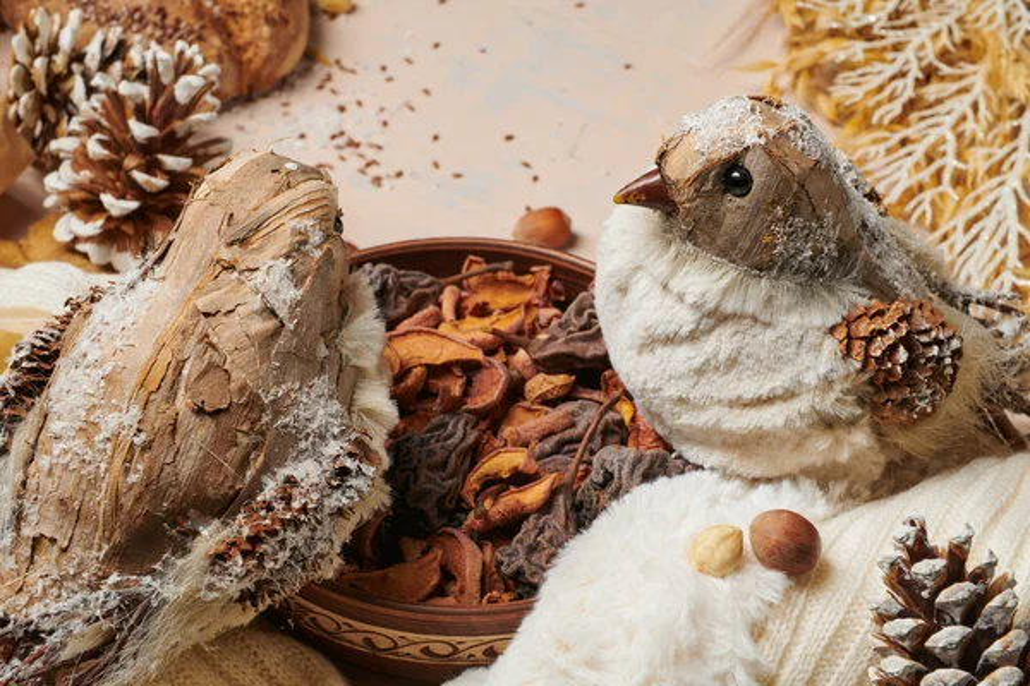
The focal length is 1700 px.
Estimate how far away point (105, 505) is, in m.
0.422
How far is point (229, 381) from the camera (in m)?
0.427
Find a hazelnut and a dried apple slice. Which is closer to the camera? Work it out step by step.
Hazelnut: at (785, 541), depth: about 44.4 cm
Dried apple slice: at (400, 578), depth: about 49.5 cm
Compare the depths: 44.4 < 49.5
Closer to the camera: hazelnut
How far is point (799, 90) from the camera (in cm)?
70.1
